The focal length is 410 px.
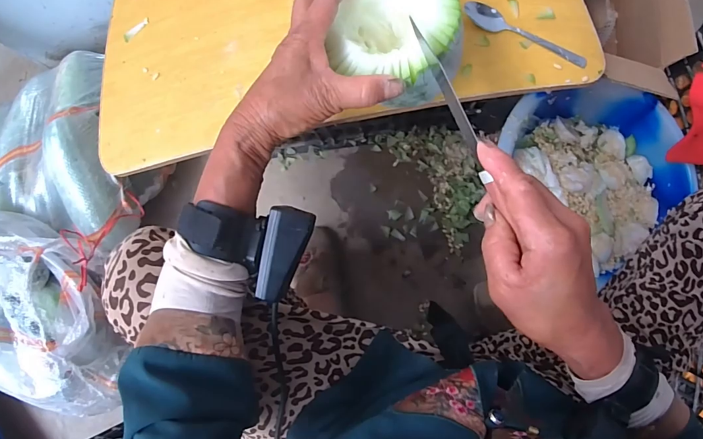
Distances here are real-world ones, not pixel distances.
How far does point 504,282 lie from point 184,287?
0.209m

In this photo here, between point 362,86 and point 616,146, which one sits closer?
point 362,86

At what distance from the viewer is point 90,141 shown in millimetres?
512

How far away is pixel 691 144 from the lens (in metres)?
0.460

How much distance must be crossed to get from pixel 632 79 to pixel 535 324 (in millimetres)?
421

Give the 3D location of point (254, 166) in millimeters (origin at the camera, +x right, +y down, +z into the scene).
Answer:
(-68, -37, 277)

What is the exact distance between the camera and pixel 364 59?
0.933ft

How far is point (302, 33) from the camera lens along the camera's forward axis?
10.53 inches

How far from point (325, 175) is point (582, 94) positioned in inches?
17.94

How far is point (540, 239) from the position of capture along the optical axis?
0.686ft

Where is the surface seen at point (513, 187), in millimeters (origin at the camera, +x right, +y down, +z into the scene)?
(93, -18, 220)

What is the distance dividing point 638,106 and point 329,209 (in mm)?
552

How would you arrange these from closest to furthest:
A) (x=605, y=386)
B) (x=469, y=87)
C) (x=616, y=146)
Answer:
(x=605, y=386), (x=469, y=87), (x=616, y=146)

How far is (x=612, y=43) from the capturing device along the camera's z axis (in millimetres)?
629

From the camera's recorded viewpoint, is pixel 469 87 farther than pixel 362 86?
Yes

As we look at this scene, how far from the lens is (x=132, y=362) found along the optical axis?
238 mm

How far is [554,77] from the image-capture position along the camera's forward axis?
36.3cm

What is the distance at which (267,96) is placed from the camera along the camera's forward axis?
265mm

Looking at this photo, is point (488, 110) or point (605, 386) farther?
point (488, 110)

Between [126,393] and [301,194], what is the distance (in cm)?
49.8

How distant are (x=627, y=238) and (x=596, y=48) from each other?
1.208 ft

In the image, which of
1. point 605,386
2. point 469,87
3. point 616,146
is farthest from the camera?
point 616,146

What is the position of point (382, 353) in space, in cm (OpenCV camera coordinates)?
(2.8, 12.9, 37.5)
